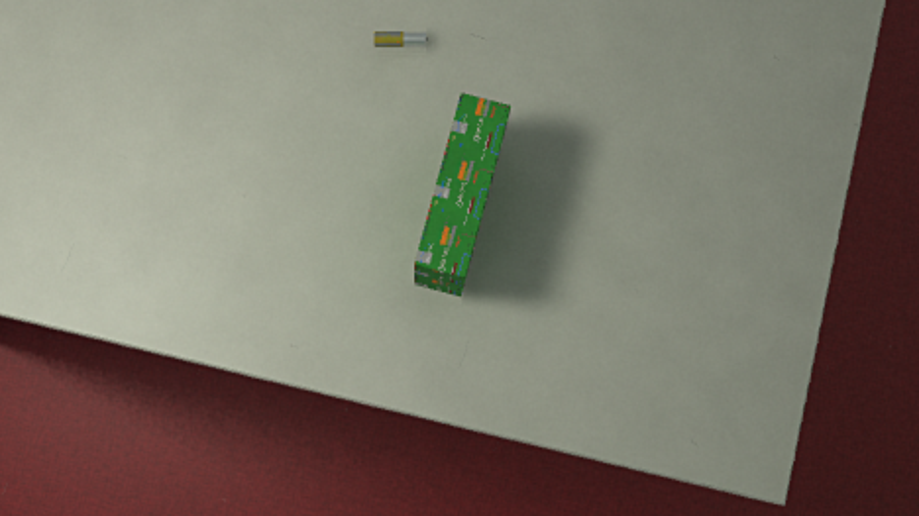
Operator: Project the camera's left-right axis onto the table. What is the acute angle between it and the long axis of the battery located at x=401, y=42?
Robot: Approximately 0 degrees.
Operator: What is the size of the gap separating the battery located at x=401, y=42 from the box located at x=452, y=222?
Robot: Approximately 0.086 metres.
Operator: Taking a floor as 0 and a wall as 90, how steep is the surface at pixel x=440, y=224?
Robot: Approximately 0 degrees.
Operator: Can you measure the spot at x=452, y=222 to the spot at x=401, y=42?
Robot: Approximately 0.224 metres.
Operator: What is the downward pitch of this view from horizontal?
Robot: Approximately 79 degrees.
